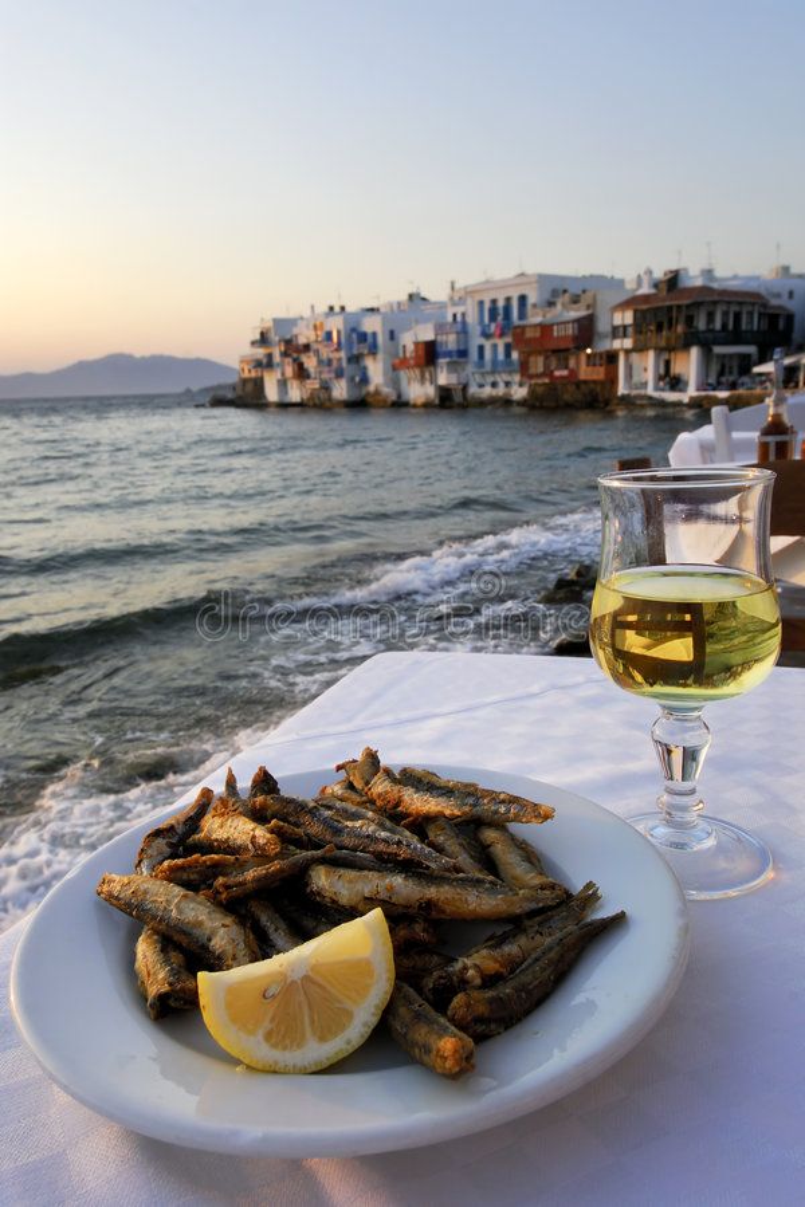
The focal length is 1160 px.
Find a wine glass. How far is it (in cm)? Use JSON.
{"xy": [687, 639], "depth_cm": 44.8}
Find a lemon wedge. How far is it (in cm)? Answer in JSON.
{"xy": [303, 999], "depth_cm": 37.3}
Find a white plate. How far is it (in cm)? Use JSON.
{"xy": [376, 1078], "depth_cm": 36.4}
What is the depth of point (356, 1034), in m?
0.371
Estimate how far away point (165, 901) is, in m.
0.404
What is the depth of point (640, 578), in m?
0.469
